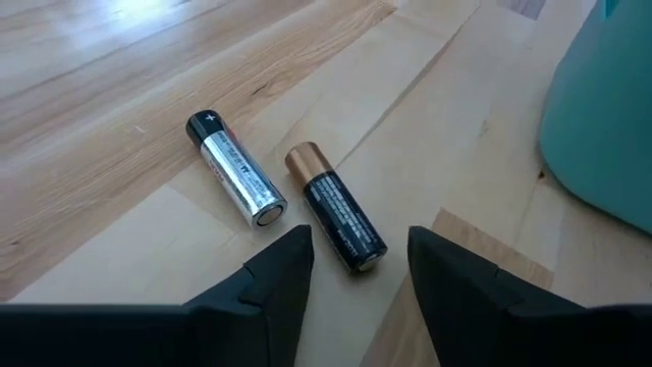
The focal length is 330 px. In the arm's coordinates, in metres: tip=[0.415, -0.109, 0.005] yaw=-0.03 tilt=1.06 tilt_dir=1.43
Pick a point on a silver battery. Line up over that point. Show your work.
Silver battery: pixel (234, 167)
Where the gripper would land: (359, 244)
Error right in the image: about -0.044 m
Error up in the image: about 0.020 m
Image right, in the arm's axes = (cos(yaw), sin(yaw)) = (cos(-0.03), sin(-0.03)) = (1.000, -0.030)
Image up, in the arm's axes = (-sin(yaw), cos(yaw)) = (0.030, 1.000)
Move = error right * image right + error up * image up = -0.044 * (1.000, -0.030) + 0.020 * (0.030, 1.000) = (-0.043, 0.021) m
Target = tip + move = (0.415, -0.109) + (-0.043, 0.021) = (0.372, -0.088) m
Length of the move = sqrt((-0.043)^2 + 0.021^2) = 0.048 m
Lined up before the move (within 0.02 m)? 0.048 >= 0.02, so no
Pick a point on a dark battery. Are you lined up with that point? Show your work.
Dark battery: pixel (334, 207)
Where the gripper would land: (359, 244)
Error right in the image: about -0.010 m
Error up in the image: about 0.008 m
Image right, in the arm's axes = (cos(yaw), sin(yaw)) = (cos(-0.03), sin(-0.03)) = (1.000, -0.030)
Image up, in the arm's axes = (-sin(yaw), cos(yaw)) = (0.030, 1.000)
Move = error right * image right + error up * image up = -0.010 * (1.000, -0.030) + 0.008 * (0.030, 1.000) = (-0.010, 0.008) m
Target = tip + move = (0.415, -0.109) + (-0.010, 0.008) = (0.405, -0.101) m
Length of the move = sqrt((-0.010)^2 + 0.008^2) = 0.013 m
Lined up (within 0.02 m)? 0.013 < 0.02, so yes
